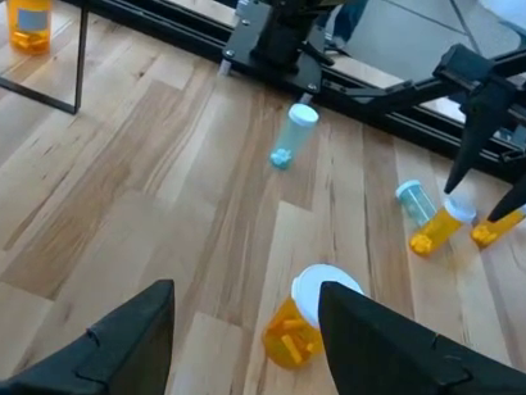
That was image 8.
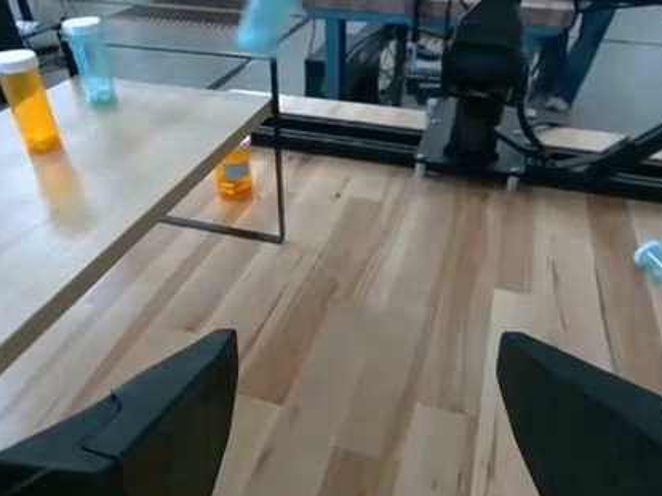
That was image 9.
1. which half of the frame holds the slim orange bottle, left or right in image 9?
left
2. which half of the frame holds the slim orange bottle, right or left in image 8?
left
